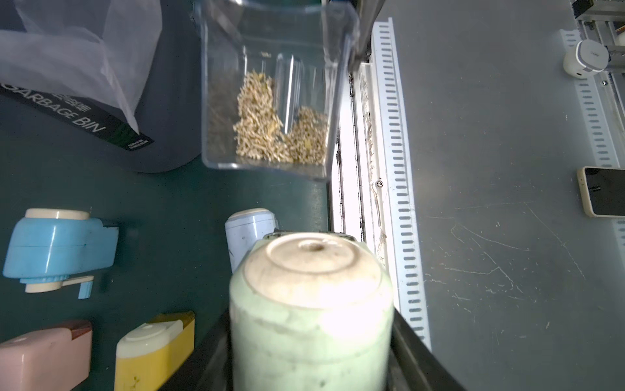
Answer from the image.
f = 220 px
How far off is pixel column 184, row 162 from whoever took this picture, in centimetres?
about 31.3 centimetres
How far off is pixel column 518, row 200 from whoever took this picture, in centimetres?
about 34.9 centimetres
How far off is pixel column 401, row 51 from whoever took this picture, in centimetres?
about 38.4 centimetres
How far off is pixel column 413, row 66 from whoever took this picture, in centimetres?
about 38.0 centimetres
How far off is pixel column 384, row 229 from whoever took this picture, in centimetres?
about 32.7 centimetres
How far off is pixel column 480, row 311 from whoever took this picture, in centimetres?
about 31.5 centimetres
